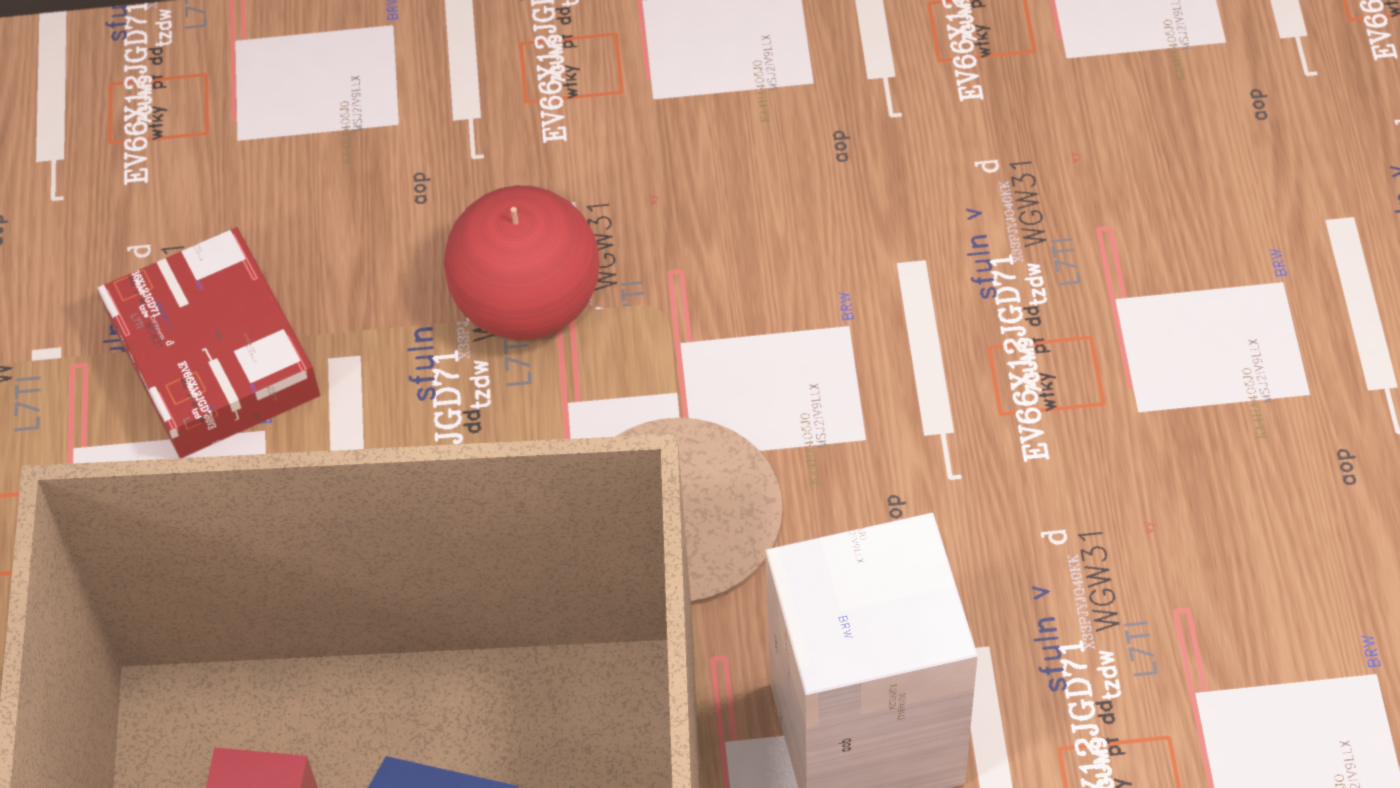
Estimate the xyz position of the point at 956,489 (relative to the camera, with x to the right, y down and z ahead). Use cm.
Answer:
(11.7, 4.3, 136.8)

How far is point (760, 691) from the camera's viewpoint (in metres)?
1.319

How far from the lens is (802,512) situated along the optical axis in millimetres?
1364

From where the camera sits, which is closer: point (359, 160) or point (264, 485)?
point (264, 485)

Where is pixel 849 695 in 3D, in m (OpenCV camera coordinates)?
(0.059, 0.119, 1.189)

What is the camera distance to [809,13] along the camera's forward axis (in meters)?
1.513

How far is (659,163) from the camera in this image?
4.816 feet

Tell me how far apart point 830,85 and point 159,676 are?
441mm

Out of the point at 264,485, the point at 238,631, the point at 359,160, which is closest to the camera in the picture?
the point at 264,485

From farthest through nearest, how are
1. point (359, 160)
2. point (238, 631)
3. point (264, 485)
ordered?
point (359, 160), point (238, 631), point (264, 485)

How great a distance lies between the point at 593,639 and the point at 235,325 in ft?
0.751

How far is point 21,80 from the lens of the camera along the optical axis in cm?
150.8

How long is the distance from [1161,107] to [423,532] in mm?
459

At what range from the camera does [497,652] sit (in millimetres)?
1329

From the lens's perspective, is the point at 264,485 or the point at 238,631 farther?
the point at 238,631

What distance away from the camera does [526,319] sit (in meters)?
1.376

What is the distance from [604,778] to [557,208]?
10.46 inches

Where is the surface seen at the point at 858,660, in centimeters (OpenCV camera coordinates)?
(6.2, 10.5, 118.6)

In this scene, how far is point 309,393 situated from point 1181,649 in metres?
0.416

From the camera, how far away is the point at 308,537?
123.8 cm

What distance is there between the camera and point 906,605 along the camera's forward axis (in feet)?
3.930

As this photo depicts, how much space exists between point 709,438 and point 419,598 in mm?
170
